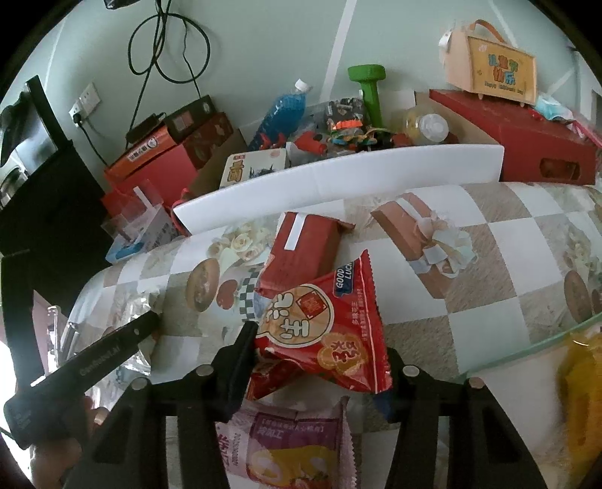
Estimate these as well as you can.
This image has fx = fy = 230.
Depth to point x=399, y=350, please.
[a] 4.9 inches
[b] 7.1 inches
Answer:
a
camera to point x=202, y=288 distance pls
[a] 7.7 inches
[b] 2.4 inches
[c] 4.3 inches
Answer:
a
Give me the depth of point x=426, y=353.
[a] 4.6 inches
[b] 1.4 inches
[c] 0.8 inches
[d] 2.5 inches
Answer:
a
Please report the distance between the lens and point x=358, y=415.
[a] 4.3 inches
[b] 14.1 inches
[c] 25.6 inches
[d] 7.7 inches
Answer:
a
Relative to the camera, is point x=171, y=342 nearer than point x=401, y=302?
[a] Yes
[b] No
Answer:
b
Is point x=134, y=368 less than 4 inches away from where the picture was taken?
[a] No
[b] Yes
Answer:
a
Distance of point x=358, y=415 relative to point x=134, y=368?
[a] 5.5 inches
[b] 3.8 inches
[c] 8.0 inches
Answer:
c
